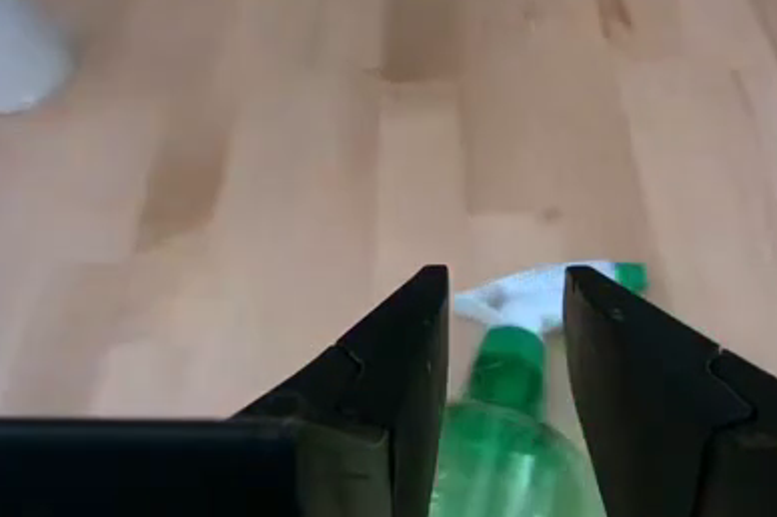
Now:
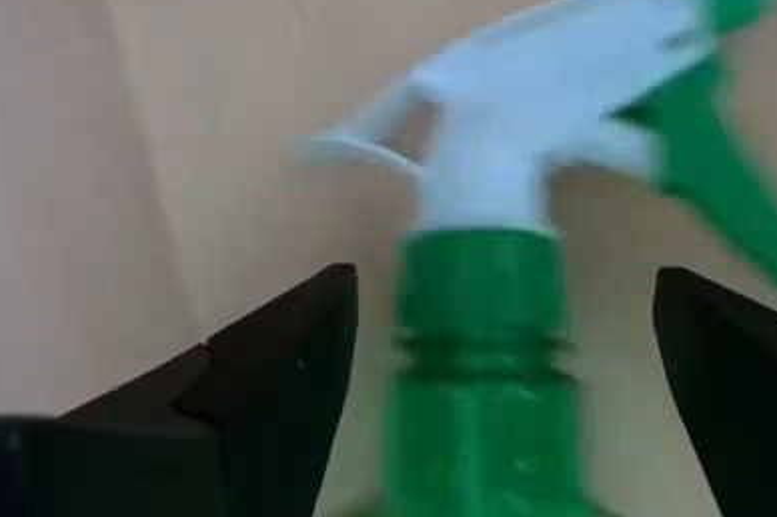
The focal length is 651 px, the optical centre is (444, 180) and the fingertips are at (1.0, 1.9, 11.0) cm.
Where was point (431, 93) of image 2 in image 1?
[503, 288]
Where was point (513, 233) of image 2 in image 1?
[525, 333]
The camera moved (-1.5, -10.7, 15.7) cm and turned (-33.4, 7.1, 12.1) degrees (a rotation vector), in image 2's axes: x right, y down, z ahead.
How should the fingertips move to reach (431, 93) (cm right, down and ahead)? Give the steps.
Match in image 1: (503, 288)
Lens distortion: small
With the camera's turn undone = (503, 288) rotated by (33.4, -7.1, -12.1) degrees = (402, -114)
Parallax in y = -114 - 93 = -207 px
Pixels from centre = -114 - 180 = -294 px
Depth = (focal length × move down - pixels from centre × move ahead) / parallax = (651 × (-10.7) - (-294) × 15.7) / (-207) = (-6965.7 - (-4615.8)) / (-207) = -2349.9 / (-207) = 11.4 cm
Right of the camera = (x - centre x) × depth / focal length = (431 - 444) × 11.4 / 651 = -0.2 cm
Down from the camera = (y - centre y) × depth / focal length = (93 - 180) × 11.4 / 651 = -1.5 cm
From the fingertips = (right, down, depth) - fingertips = (-0.2, -1.5, 11.4) - (1.0, 1.9, 11.0) = (-1.2, -3.4, 0.4) cm
Between the fingers? no
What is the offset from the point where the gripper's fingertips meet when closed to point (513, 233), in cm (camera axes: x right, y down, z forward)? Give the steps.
Match in image 1: (525, 333)
Lens distortion: small
With the camera's turn undone = (525, 333) rotated by (33.4, -7.1, -12.1) degrees = (433, -69)
Parallax in y = -69 - 233 = -302 px
Pixels from centre = -69 - 180 = -249 px
Depth = (focal length × move down - pixels from centre × move ahead) / parallax = (651 × (-10.7) - (-249) × 15.7) / (-302) = (-6965.7 - (-3909.3)) / (-302) = -3056.4 / (-302) = 10.1 cm
Right of the camera = (x - centre x) × depth / focal length = (513 - 444) × 10.1 / 651 = 1.1 cm
Down from the camera = (y - centre y) × depth / focal length = (233 - 180) × 10.1 / 651 = 0.8 cm
From the fingertips = (right, down, depth) - fingertips = (1.1, 0.8, 10.1) - (1.0, 1.9, 11.0) = (0.1, -1.1, -0.9) cm
Between the fingers? maybe
